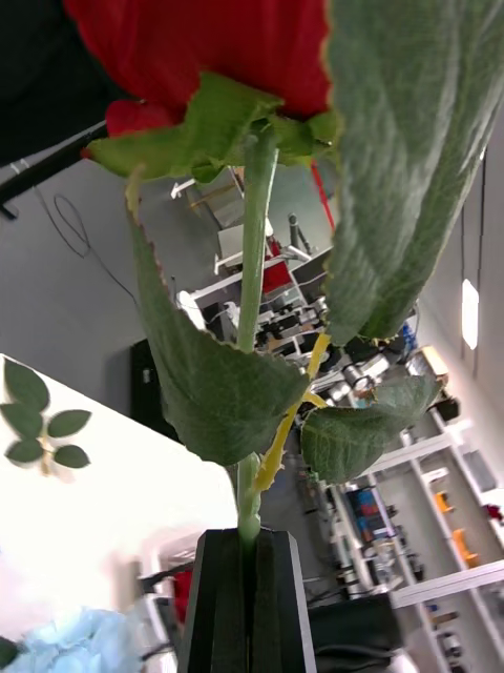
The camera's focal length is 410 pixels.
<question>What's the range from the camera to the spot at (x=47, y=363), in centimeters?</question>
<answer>That's 171.4 cm.</answer>
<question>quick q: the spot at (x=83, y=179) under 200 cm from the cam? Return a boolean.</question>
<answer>false</answer>
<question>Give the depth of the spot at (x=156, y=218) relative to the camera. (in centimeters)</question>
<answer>It's about 393.4 cm away.</answer>
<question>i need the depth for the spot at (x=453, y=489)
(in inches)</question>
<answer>Roughly 210.5 in from the viewpoint.</answer>
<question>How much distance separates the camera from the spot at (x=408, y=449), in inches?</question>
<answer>I'd say 224.0 in.</answer>
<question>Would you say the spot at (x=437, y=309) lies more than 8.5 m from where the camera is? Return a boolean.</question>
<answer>false</answer>
